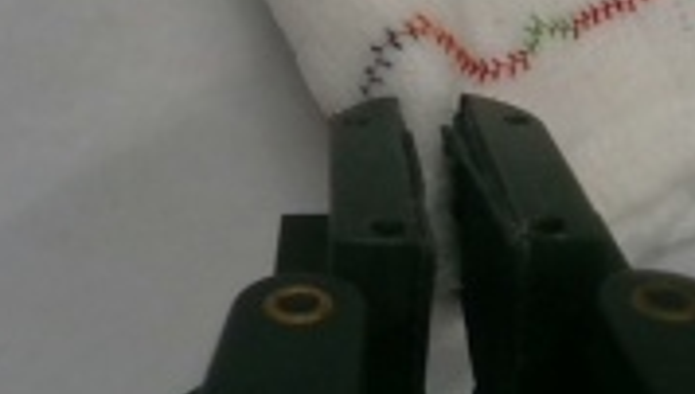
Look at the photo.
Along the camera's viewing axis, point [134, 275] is 0.121 m out.
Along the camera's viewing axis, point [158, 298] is 0.120 m out.
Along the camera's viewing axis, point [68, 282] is 0.118 m out.
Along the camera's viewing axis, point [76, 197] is 0.122 m out.
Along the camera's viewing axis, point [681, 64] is 0.123 m out.
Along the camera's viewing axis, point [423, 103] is 0.101 m out.
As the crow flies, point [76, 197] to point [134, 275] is 0.014 m.
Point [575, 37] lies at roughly 0.120 m from the camera.
